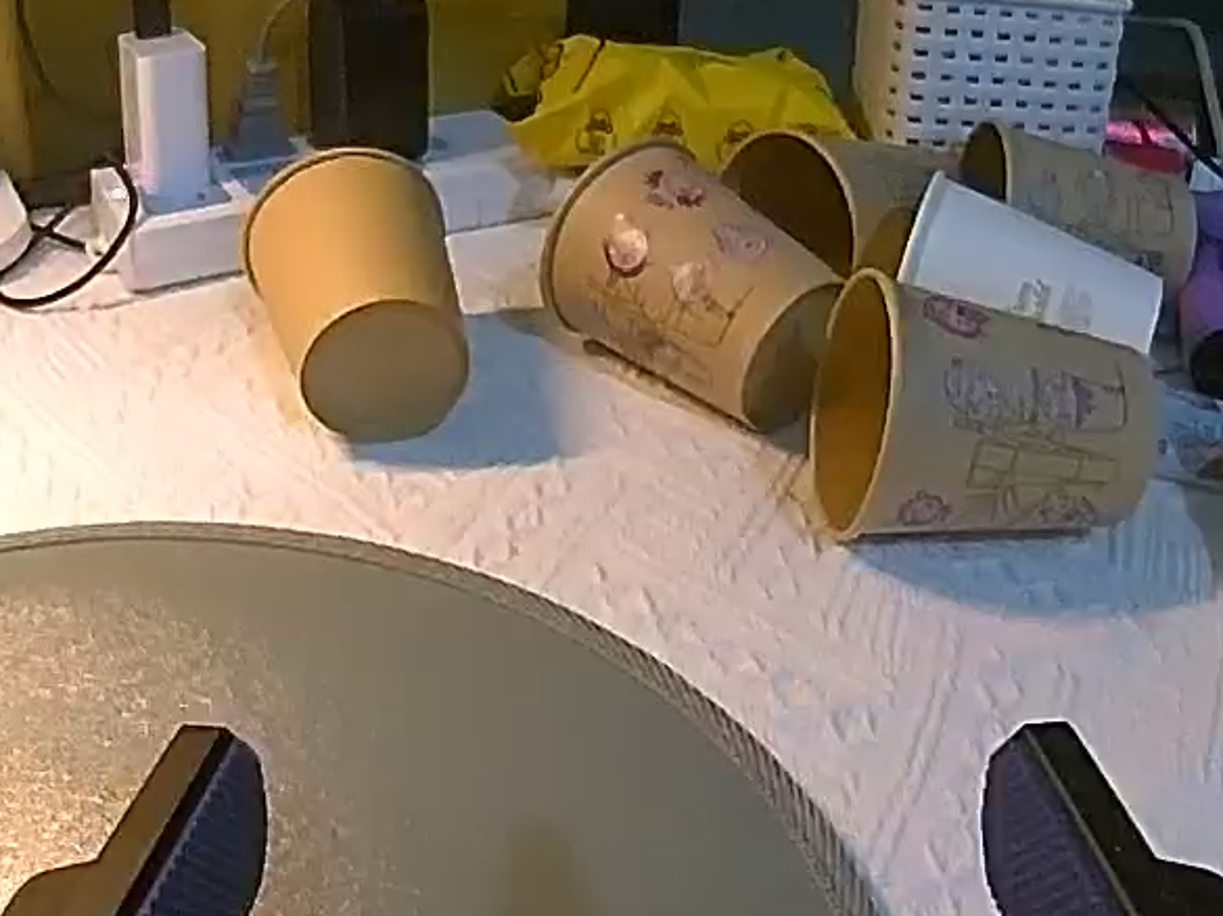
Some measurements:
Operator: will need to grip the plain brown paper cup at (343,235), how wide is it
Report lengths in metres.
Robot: 0.058 m.
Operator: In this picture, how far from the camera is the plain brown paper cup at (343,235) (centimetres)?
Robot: 38.3 cm.
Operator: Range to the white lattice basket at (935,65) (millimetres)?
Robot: 488 mm.
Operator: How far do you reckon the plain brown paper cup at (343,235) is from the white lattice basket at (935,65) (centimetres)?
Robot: 24.7 cm.
